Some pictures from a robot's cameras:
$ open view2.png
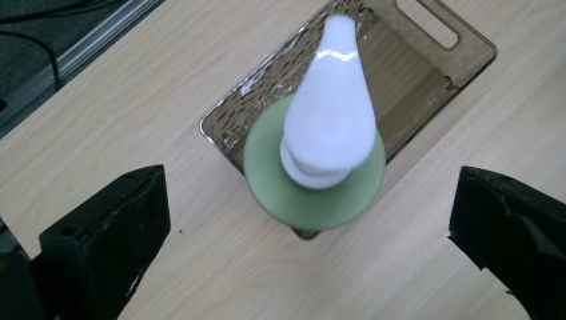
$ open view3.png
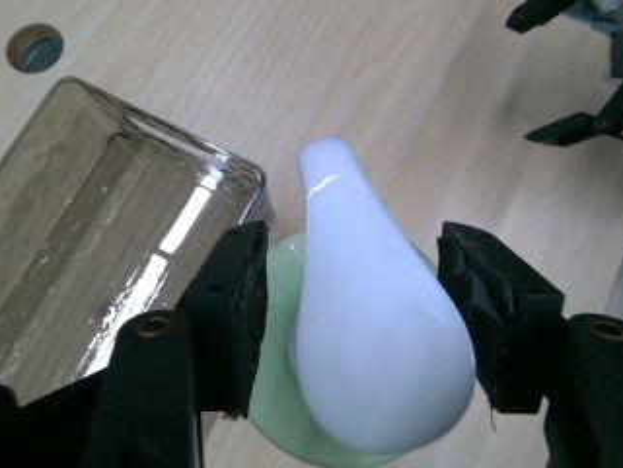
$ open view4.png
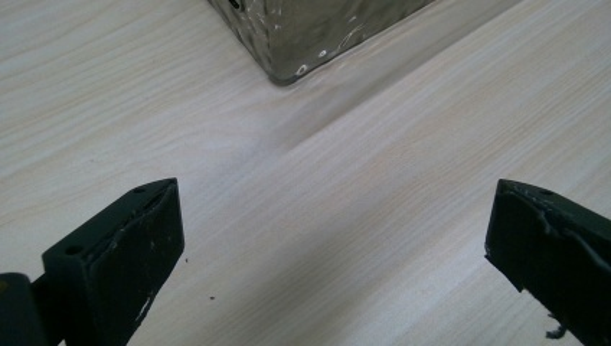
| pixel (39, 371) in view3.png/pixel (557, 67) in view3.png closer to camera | pixel (39, 371) in view3.png |
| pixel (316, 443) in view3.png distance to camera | 13 cm |
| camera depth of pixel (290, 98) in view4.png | 19 cm |
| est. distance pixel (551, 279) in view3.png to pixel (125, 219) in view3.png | 34 cm |
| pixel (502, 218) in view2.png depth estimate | 7 cm |
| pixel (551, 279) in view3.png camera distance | 32 cm |
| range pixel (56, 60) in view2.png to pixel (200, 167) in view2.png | 113 cm |
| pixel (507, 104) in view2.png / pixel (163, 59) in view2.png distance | 43 cm |
